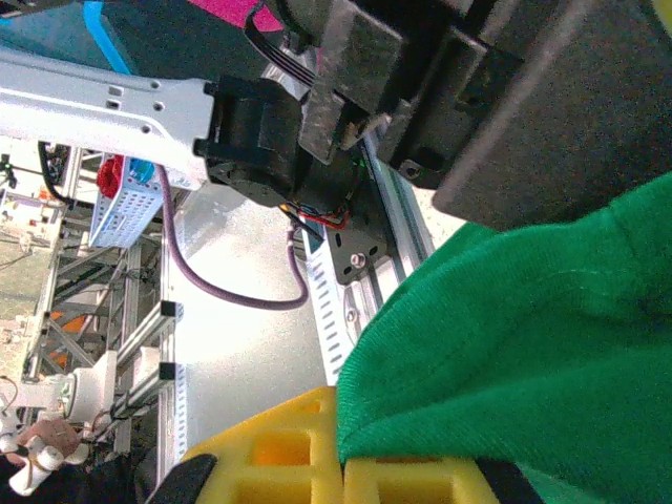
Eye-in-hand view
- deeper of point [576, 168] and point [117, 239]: point [117, 239]
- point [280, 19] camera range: 12.4 centimeters
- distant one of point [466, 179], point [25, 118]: point [25, 118]
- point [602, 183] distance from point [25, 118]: 34.3 centimeters
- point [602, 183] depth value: 8.3 centimeters
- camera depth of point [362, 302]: 36.4 centimeters
